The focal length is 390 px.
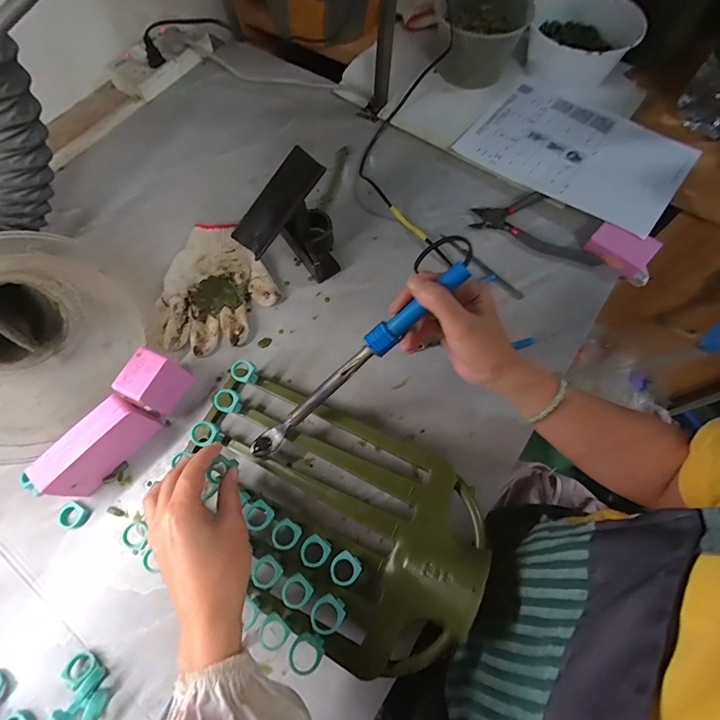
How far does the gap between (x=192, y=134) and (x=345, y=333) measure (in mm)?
479

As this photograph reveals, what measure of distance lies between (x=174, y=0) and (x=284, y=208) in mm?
647

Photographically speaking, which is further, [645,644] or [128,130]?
[128,130]

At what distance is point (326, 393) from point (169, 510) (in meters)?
0.166

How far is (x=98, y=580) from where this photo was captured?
15.86 inches

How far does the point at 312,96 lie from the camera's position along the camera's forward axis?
676 millimetres

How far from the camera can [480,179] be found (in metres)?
0.600

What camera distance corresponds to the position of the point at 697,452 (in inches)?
13.24

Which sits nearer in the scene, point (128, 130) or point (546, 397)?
point (546, 397)

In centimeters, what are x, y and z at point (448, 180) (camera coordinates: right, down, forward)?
(13.6, -27.5, 59.9)

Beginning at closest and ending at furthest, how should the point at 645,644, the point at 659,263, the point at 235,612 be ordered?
the point at 645,644, the point at 235,612, the point at 659,263

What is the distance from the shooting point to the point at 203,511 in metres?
0.308

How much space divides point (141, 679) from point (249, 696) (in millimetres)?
195

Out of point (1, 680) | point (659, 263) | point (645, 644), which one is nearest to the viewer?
point (645, 644)

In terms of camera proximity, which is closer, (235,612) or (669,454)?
(235,612)

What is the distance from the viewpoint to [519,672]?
308 mm

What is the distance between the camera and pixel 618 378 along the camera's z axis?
849mm

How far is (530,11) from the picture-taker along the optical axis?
2.089ft

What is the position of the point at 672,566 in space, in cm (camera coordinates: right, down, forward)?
(17.9, 11.9, 22.4)

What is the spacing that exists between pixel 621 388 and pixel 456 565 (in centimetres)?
73.0

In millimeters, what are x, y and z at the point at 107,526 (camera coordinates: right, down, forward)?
(-274, 181, 422)

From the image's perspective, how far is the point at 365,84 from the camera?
0.703 metres

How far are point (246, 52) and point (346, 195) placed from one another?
0.467m
